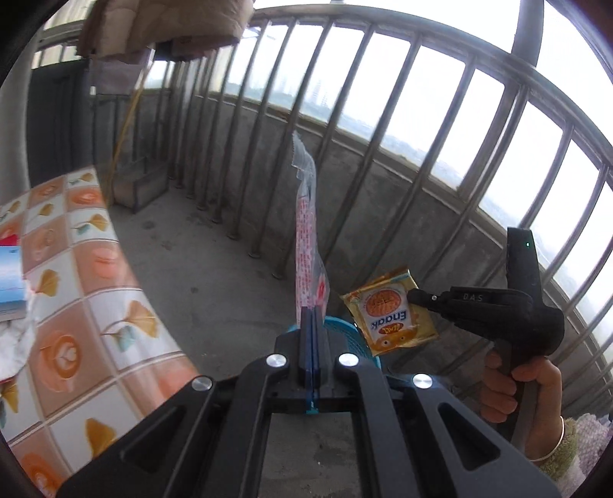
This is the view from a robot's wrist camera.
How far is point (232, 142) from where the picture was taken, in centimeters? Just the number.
88
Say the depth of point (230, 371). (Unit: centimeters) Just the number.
58
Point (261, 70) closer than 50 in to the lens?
yes
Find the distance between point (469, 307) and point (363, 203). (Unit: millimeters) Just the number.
644
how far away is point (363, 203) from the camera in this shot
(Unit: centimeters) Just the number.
76
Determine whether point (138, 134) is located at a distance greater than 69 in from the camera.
no
